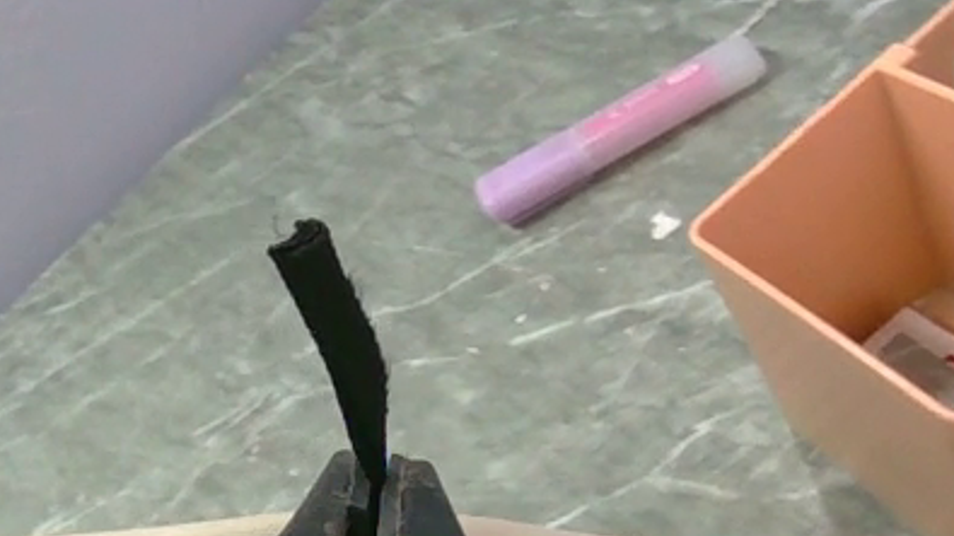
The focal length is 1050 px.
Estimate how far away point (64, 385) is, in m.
0.520
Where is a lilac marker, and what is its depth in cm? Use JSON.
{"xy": [549, 172], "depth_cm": 40.3}
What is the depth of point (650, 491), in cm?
31.9
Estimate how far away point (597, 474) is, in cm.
33.2
